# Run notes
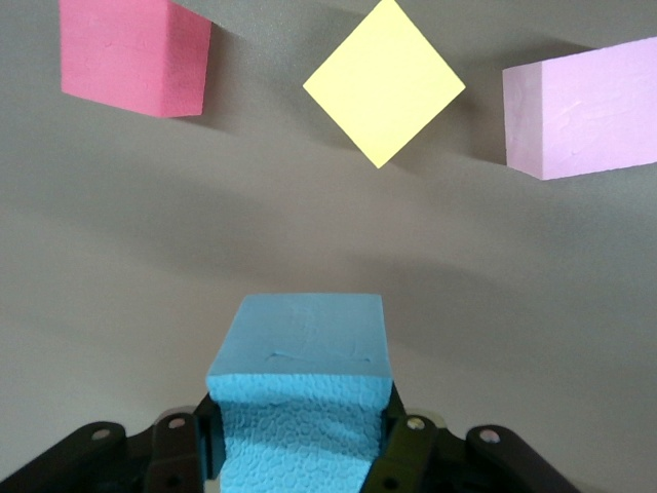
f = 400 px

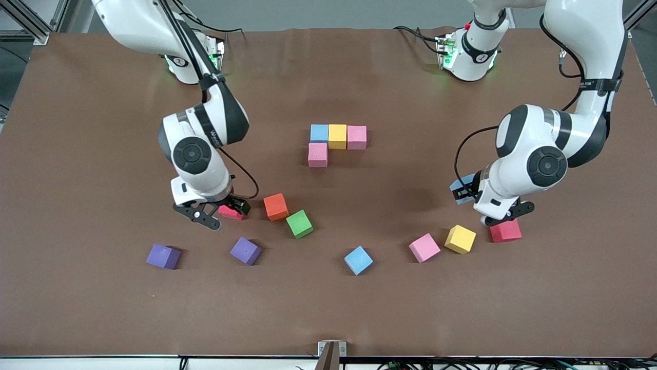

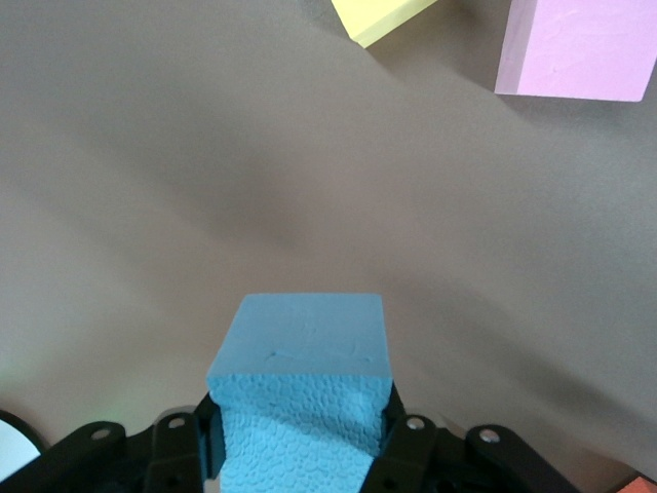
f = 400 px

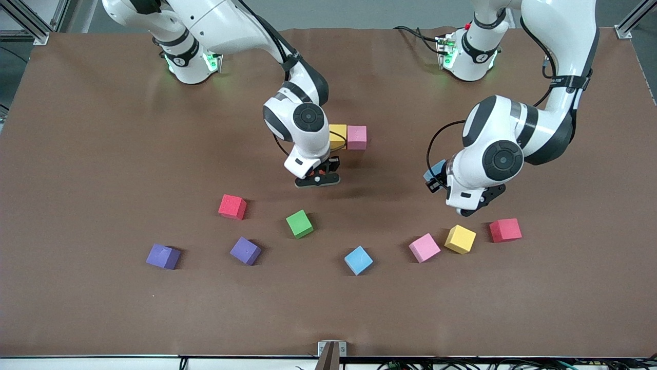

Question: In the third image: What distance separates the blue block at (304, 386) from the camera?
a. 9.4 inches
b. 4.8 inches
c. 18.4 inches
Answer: b.

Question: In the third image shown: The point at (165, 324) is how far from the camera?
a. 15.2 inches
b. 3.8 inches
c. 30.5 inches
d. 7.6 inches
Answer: a.

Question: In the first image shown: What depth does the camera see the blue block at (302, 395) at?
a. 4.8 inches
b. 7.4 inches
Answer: a.

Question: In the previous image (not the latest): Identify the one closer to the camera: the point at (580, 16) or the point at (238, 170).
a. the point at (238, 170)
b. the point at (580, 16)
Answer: b.

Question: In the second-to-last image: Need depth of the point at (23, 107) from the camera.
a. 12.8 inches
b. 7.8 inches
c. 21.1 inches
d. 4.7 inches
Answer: a.

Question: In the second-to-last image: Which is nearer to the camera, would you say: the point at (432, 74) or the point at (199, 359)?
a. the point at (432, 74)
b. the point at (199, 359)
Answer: a.

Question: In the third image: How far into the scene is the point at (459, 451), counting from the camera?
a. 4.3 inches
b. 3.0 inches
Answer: a.

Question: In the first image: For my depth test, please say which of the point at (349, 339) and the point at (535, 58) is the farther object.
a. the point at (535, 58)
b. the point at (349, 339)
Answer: a.

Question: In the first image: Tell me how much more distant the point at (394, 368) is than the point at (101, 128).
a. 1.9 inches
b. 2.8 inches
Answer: a.

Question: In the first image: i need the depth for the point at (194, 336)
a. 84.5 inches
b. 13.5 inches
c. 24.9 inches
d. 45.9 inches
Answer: b.

